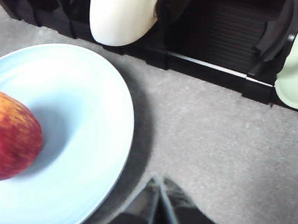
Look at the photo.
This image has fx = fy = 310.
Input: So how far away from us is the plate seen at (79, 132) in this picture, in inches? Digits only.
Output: 11.2
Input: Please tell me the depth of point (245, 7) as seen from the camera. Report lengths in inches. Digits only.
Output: 12.3
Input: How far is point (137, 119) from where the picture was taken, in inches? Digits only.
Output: 11.2
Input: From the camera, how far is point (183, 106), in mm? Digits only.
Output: 280
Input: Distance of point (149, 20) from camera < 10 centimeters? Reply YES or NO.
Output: NO
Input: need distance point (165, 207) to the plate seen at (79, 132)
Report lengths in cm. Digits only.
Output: 19.4
